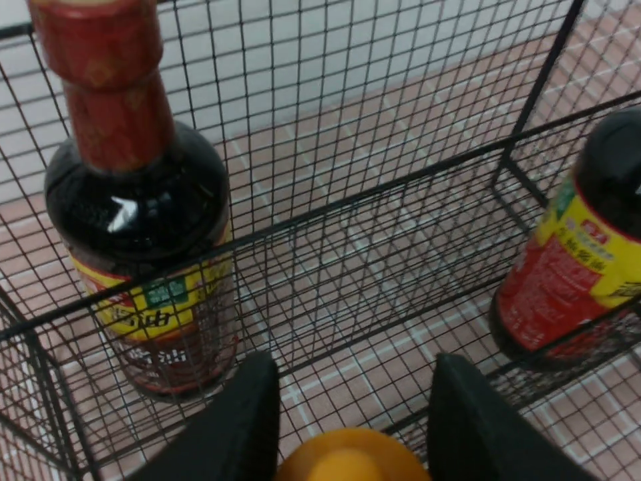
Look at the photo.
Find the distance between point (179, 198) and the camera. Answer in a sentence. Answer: I'd estimate 0.215 meters.
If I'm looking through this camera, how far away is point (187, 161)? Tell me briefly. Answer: Roughly 0.218 meters.
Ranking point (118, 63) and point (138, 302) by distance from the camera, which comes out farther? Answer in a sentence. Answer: That's point (138, 302).
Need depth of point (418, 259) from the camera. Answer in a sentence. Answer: I'd say 0.456 meters.
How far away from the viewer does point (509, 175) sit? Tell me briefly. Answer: Looks like 0.508 meters.
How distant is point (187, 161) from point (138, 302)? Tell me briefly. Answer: About 0.062 meters apart.
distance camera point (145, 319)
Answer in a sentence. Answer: It's about 0.252 meters away.
